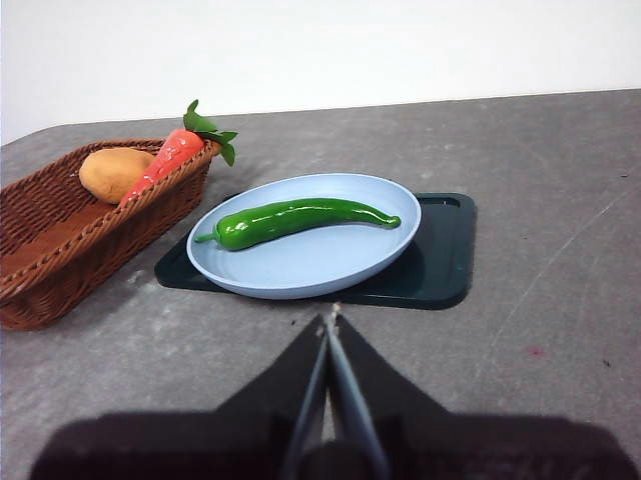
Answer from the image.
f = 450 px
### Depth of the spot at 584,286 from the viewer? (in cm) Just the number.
31.1

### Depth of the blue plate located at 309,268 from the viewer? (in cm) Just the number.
36.8

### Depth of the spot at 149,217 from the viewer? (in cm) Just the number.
42.7

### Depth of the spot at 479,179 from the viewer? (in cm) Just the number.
46.5

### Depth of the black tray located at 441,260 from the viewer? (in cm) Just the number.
35.4

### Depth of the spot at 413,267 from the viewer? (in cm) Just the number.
35.2

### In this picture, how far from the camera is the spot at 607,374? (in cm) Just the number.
25.0

